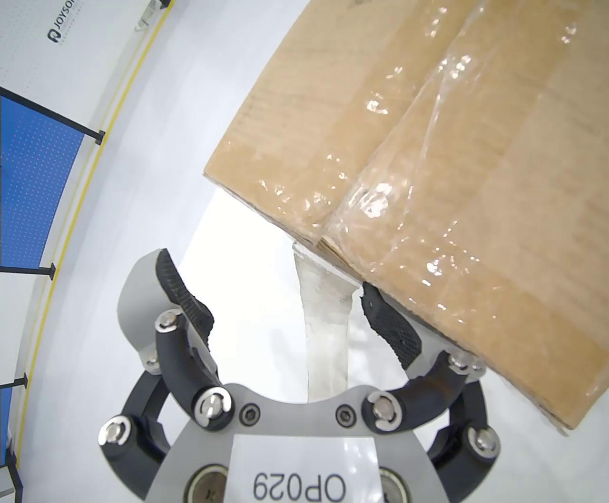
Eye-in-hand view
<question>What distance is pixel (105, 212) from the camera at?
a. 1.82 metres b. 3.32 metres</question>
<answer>a.</answer>
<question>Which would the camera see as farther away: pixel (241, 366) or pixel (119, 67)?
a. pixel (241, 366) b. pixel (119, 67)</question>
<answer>b.</answer>
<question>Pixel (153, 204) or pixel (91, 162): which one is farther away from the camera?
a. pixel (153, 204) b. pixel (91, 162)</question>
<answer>b.</answer>
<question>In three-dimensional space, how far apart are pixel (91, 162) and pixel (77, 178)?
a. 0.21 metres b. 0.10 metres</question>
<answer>a.</answer>
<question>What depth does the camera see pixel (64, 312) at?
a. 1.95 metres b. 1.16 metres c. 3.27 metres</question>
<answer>a.</answer>
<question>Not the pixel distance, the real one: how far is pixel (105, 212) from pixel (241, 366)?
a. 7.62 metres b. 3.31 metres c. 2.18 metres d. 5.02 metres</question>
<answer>c.</answer>
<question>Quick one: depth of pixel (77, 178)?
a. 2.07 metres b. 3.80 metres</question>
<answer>a.</answer>
